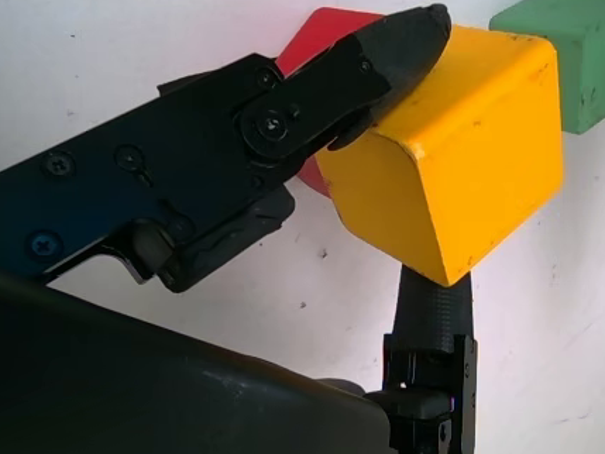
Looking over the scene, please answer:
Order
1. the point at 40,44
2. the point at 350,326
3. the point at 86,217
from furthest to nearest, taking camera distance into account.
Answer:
1. the point at 350,326
2. the point at 40,44
3. the point at 86,217

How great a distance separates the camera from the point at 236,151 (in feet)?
0.293

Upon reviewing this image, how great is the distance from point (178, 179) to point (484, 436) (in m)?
0.405

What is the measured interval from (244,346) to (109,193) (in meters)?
0.169

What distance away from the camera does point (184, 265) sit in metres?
0.086

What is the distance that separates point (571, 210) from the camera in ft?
1.167

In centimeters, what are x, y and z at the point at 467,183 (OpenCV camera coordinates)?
(3.7, -1.0, 12.2)

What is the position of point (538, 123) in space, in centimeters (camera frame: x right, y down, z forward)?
(5.5, -2.4, 12.8)

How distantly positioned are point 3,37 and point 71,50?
1.6 centimetres

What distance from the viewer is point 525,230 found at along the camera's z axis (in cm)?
33.1

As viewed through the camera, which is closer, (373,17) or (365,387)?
(373,17)

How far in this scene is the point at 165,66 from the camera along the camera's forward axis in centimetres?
17.9

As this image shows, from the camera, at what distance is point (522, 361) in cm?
40.1

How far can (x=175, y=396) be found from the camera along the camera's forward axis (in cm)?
6.3

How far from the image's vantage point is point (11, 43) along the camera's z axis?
0.155 m

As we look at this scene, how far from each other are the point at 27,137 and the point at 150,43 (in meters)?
0.045

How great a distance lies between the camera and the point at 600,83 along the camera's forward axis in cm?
23.5

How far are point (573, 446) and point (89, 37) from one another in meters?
0.595

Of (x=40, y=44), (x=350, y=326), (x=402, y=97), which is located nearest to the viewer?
(x=402, y=97)

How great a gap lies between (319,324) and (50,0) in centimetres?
16.5

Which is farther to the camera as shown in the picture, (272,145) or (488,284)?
(488,284)

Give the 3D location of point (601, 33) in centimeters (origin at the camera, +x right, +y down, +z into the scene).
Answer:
(12.2, -7.9, 22.2)
